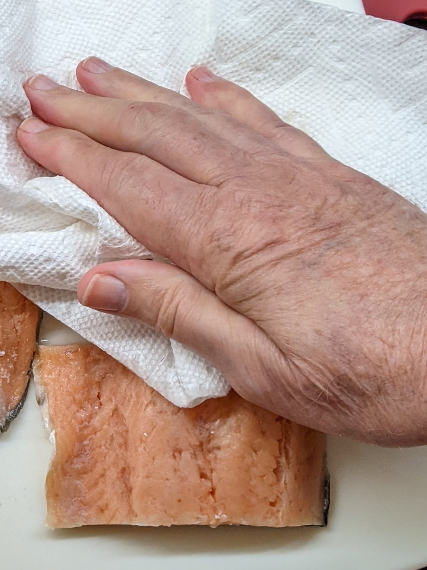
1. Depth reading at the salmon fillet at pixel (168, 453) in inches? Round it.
12 in
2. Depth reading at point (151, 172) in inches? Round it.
12 in
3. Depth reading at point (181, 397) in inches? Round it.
12 in
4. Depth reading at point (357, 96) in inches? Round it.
13 in
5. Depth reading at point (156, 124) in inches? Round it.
12 in
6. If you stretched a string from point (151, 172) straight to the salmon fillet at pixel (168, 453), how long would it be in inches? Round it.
4 in
